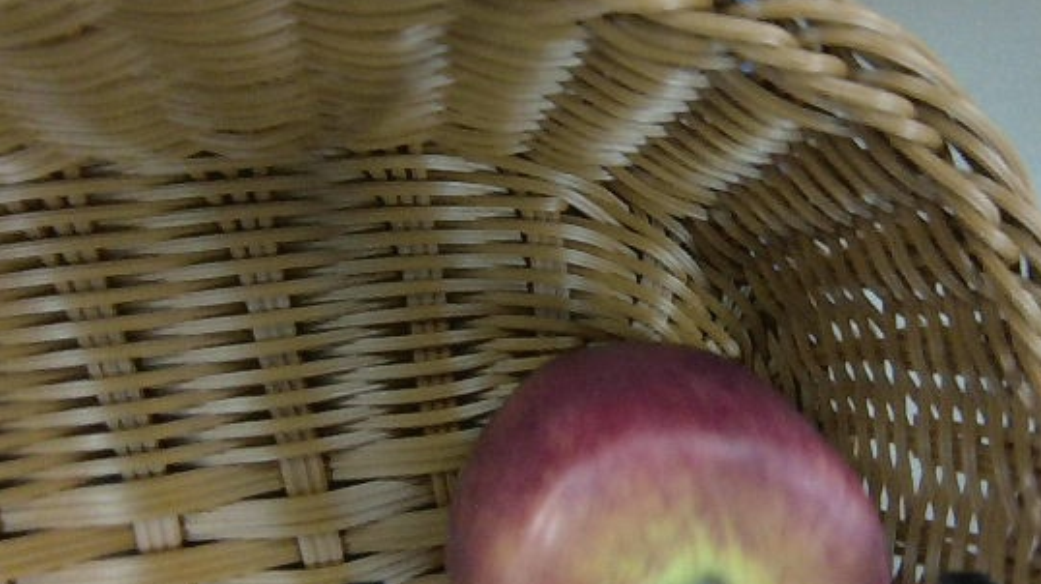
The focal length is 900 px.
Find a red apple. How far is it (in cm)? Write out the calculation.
Pixel: (670, 561)
Edges: (449, 540), (885, 540)
Size in pixels = 885 − 449 = 436 px
Actual size ≈ 8.3 cm
Distance = focal length × actual size ÷ size in pixels = 900 × 8.3 ÷ 436 = 17.1 cm
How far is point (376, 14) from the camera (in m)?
0.141
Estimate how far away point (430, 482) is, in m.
0.207
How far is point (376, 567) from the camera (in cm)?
20.4
